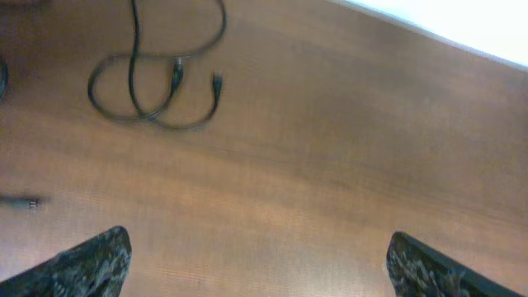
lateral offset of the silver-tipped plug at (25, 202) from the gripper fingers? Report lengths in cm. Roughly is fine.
30 to the left
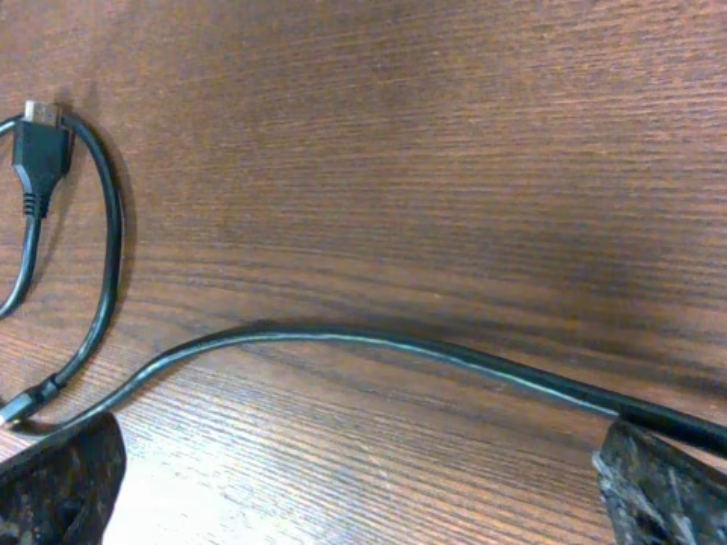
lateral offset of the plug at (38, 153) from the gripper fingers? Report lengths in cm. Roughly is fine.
15 to the left
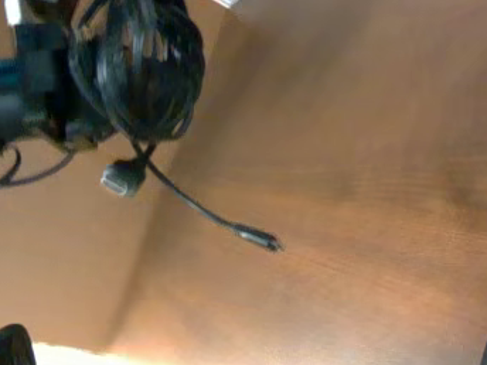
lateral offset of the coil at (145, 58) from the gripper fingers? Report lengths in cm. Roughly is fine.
6 to the left
